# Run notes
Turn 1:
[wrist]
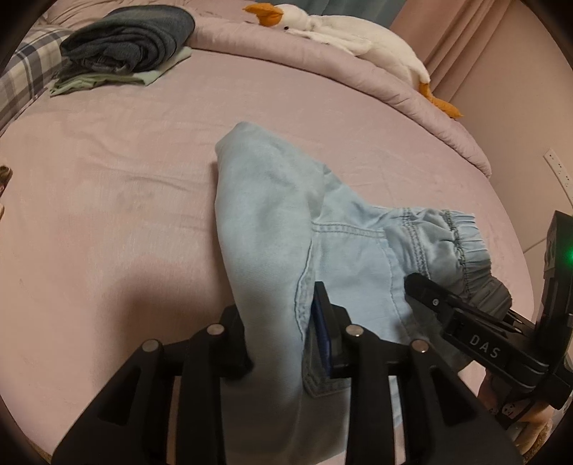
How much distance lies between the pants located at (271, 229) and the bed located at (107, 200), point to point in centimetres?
13.4

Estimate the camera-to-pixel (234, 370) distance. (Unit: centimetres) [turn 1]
6.5

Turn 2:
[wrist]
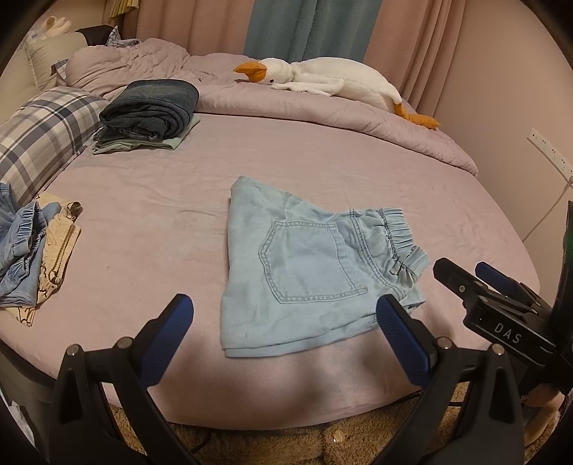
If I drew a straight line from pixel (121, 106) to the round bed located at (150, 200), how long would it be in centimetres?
25.9

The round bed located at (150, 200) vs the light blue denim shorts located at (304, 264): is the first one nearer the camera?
No.

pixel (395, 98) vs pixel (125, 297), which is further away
pixel (395, 98)

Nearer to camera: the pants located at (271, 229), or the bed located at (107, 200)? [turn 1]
pants

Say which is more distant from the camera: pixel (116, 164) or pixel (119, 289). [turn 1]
pixel (116, 164)

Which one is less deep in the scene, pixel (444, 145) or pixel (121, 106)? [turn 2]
pixel (121, 106)

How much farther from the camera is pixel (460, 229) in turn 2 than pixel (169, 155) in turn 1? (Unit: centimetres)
23.7

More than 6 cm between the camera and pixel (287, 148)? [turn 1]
Yes.

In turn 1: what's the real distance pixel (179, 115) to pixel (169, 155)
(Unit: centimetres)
7.4

